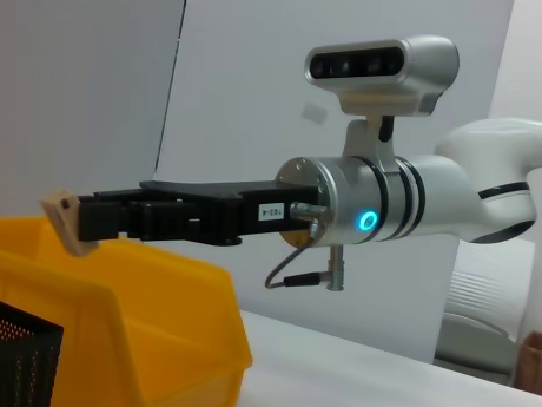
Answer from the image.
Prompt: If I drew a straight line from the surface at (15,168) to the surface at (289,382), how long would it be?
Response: 333 millimetres.

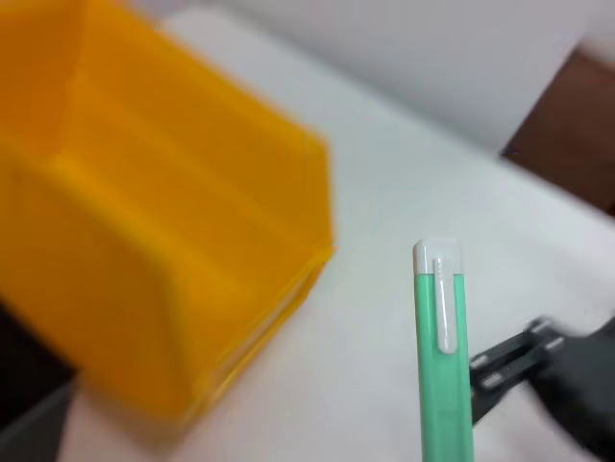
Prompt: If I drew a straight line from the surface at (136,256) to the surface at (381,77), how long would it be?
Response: 558 millimetres.

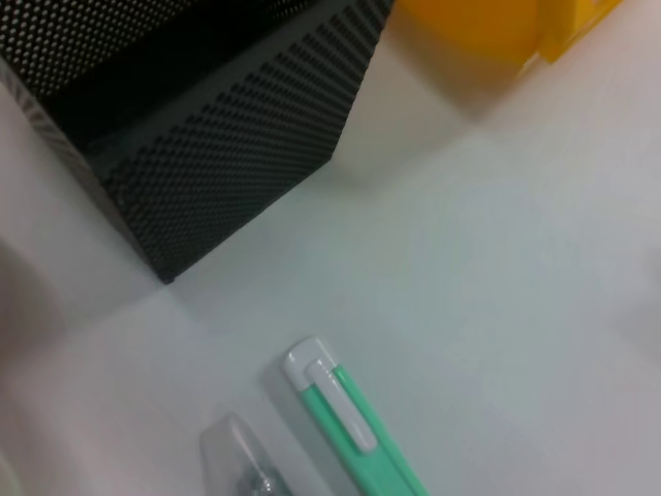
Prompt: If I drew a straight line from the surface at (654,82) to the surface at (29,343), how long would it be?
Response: 243 millimetres.

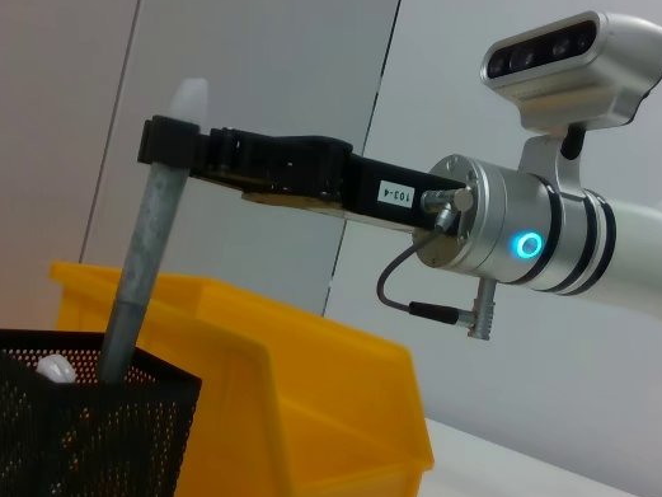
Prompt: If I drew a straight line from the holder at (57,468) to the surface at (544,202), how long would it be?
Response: 248 millimetres.

